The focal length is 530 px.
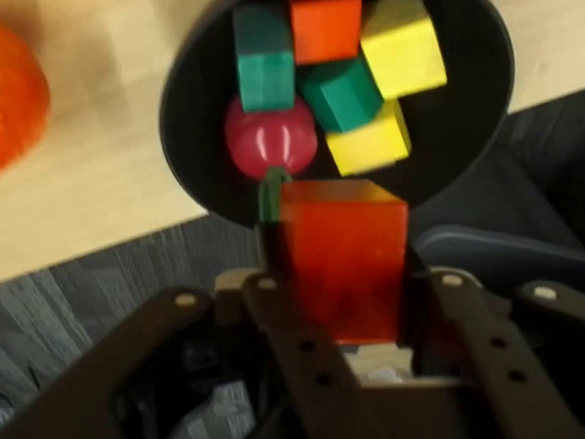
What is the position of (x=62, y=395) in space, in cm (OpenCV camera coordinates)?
(-3.8, 2.9, 8.5)

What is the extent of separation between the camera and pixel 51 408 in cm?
8.2

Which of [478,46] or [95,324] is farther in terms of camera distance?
[95,324]

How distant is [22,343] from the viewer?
6.266 feet

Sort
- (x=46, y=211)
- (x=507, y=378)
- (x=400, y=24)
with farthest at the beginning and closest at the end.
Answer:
(x=46, y=211) → (x=400, y=24) → (x=507, y=378)

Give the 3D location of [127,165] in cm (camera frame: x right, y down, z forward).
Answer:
(-11.1, -3.6, 34.8)

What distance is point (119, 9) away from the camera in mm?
278

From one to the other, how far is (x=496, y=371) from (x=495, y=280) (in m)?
1.244

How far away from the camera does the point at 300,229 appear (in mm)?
134

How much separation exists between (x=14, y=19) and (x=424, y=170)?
0.237m

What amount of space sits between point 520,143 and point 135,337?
1.502 metres

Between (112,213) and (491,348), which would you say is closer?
(491,348)

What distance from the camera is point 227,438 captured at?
2597 mm

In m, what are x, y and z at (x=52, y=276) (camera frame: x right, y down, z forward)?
(-0.771, 0.183, 1.643)

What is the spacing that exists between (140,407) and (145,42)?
0.791 feet

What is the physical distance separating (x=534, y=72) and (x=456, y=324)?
0.268m

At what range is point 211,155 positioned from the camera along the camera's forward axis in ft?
0.985

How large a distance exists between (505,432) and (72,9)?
0.932ft

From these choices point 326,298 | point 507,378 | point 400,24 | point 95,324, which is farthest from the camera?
point 95,324

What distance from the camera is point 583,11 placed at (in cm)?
30.4

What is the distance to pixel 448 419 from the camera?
88 mm

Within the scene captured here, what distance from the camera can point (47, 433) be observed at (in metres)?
0.077

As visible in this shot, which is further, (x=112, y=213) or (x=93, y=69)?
(x=112, y=213)
